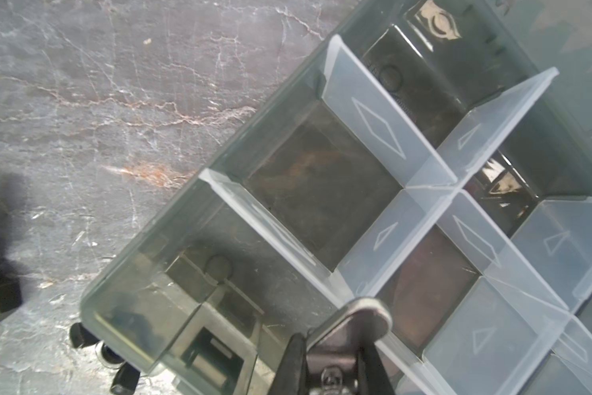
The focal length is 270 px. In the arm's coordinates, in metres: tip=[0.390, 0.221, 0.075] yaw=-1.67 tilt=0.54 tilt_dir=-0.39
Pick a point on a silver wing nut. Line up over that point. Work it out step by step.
Silver wing nut: at (353, 318)
Spot straight below the gripper: (334, 355)
Offset right in the picture ~ 0.003 m
Offset up in the picture ~ 0.017 m
Picture right, in the arm's axes = (cos(yaw), sin(yaw)) = (cos(-1.67), sin(-1.67)) = (-0.099, -0.995)
Picture up, in the arm's axes = (-sin(yaw), cos(yaw)) = (0.995, -0.099)
Move = offset right * picture right + offset up * picture up = 0.003 * (-0.099, -0.995) + 0.017 * (0.995, -0.099) = (0.017, -0.005) m
Target = tip + move = (0.390, 0.221) + (0.017, -0.005) = (0.407, 0.216) m
Distance to move = sqrt(0.017**2 + (-0.005)**2) = 0.018 m
Already lined up (within 0.02 m)? 0.018 < 0.02, so yes
